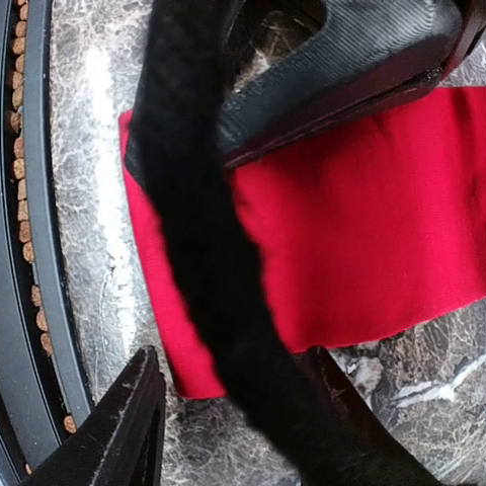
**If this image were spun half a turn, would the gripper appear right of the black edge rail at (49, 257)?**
no

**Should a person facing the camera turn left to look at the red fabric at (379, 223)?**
yes

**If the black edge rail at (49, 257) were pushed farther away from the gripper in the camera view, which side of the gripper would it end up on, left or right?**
left

